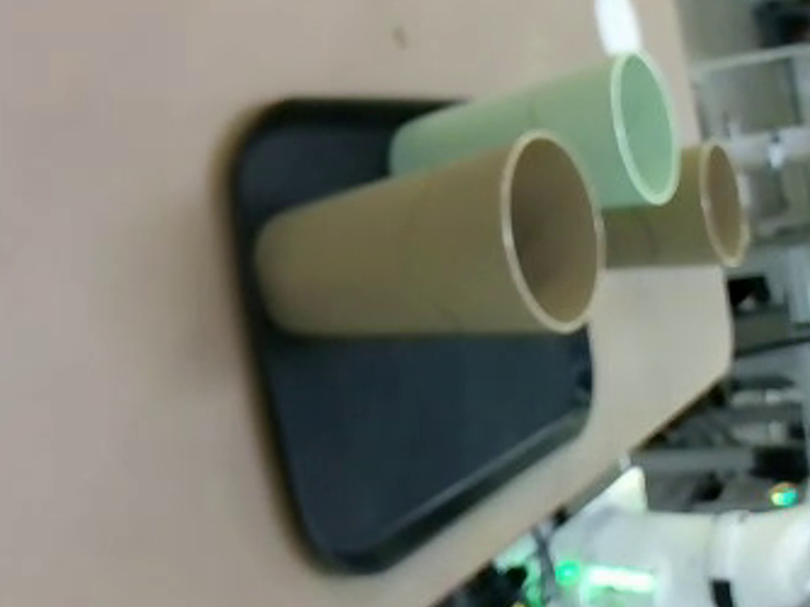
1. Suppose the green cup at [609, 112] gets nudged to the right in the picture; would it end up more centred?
no
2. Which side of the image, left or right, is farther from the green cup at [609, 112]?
left
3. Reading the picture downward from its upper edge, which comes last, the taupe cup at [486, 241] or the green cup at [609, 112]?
the taupe cup
